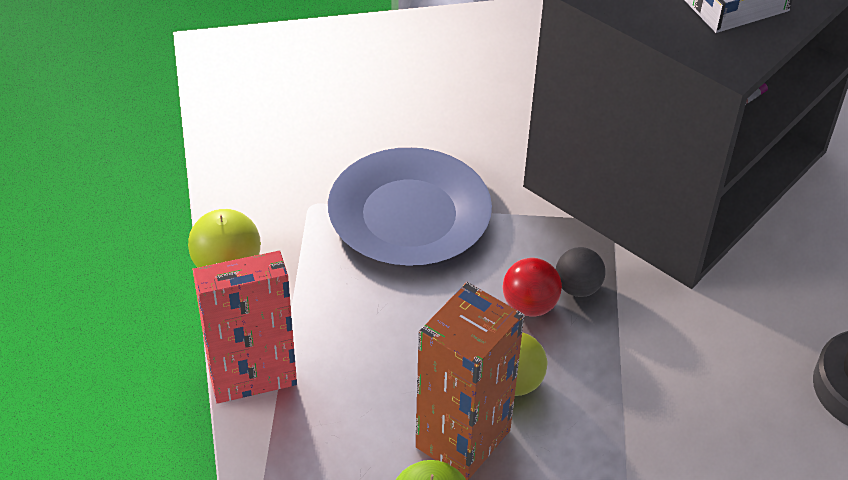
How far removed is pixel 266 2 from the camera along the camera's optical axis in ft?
10.728

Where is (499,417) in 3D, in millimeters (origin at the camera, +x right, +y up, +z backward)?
(77, -181, -1356)

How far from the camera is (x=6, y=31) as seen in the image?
317.3cm

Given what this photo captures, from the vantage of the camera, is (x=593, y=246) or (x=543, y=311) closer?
(x=543, y=311)

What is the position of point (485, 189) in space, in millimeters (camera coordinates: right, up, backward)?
(75, 62, -1628)

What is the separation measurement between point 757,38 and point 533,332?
15.88 inches

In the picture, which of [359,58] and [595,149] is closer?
[595,149]

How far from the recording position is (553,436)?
140.8 cm

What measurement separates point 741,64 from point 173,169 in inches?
68.36

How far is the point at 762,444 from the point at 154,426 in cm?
132.6

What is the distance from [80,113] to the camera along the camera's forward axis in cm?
298.3

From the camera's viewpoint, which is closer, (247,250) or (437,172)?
(247,250)

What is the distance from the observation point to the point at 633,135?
4.829 ft

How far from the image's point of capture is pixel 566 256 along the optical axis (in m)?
1.514

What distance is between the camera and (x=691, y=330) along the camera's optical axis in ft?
4.955

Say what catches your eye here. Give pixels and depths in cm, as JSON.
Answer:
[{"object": "plate", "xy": [409, 206], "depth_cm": 162.7}]

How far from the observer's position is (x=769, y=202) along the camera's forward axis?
1.632 metres

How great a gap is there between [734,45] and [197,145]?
69.3cm
